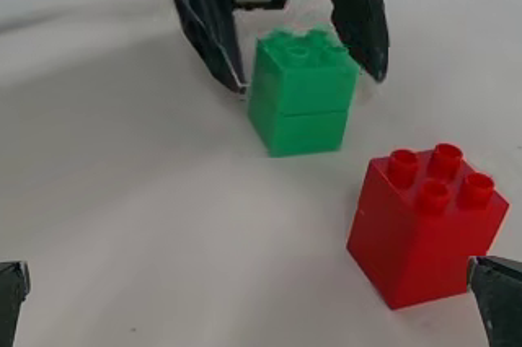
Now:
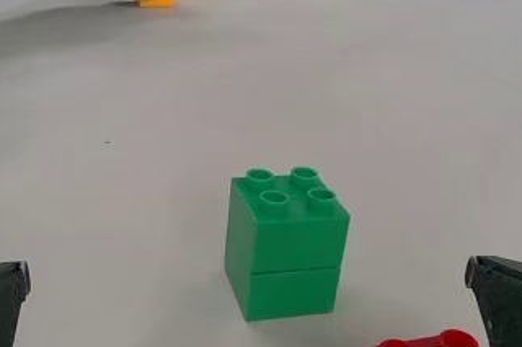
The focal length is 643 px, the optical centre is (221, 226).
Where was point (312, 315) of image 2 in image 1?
[323, 152]
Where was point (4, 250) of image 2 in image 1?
[55, 106]
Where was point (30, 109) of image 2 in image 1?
out of view
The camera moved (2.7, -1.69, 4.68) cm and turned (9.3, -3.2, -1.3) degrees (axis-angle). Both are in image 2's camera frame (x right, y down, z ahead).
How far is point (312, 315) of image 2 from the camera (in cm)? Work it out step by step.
Same point in image 1: (323, 152)
Lens distortion: small
Corrected for the turn = (323, 152) rotated by (-9.3, 3.2, 1.3) degrees = (360, 259)
Parallax in y = 259 - 315 = -56 px
Pixels from centre = 259 - 226 = 33 px
Depth = (focal length * move down - pixels from centre * move ahead) / parallax = (643 * (-1.69) - 33 * 4.68) / (-56) = (-1086.67 - 154.44) / (-56) = -1241.11 / (-56) = 22.2 cm
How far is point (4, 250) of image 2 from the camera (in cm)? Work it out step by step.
Same point in image 1: (55, 106)
Lens distortion: small
Corrected for the turn = (55, 106) rotated by (-9.3, 3.2, 1.3) degrees = (97, 209)
Parallax in x = 97 - 4 = 93 px
Pixels from centre = 97 - 221 = -124 px
Depth = (focal length * move right - pixels from centre * move ahead) / parallax = (643 * 2.7 - (-124) * 4.68) / 93 = (1736.1 - (-580.32)) / 93 = 2316.42 / 93 = 24.9 cm
